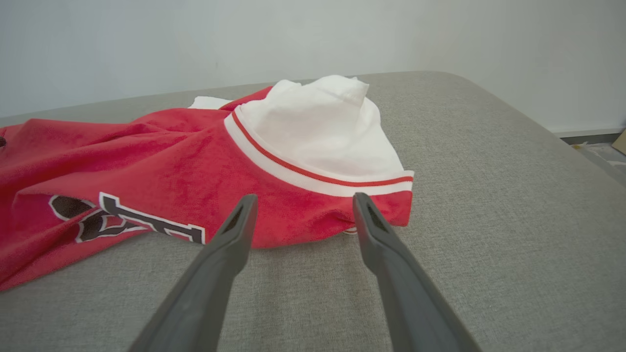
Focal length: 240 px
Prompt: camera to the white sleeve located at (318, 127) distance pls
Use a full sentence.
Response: Seen from the camera, the white sleeve located at (318, 127) lies at a depth of 17.3 cm.

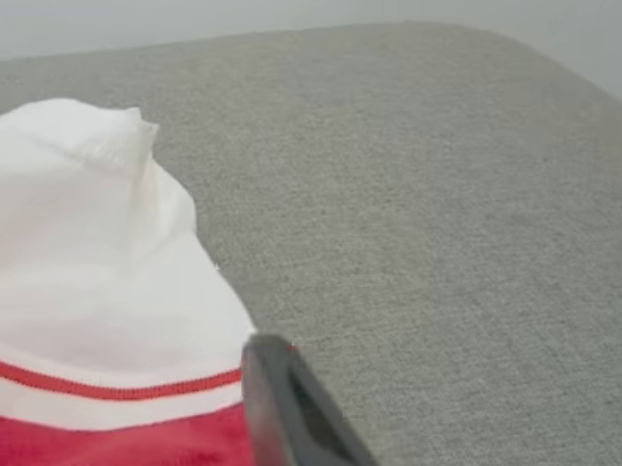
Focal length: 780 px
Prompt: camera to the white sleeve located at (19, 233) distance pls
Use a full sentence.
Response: Seen from the camera, the white sleeve located at (19, 233) lies at a depth of 18.1 cm.

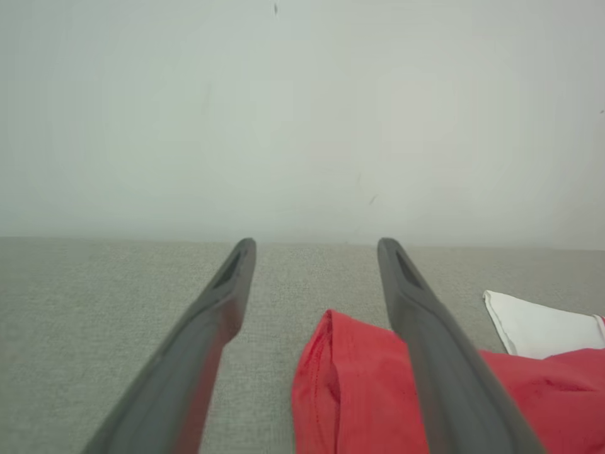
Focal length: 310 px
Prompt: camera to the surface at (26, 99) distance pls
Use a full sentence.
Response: Seen from the camera, the surface at (26, 99) lies at a depth of 40.3 cm.

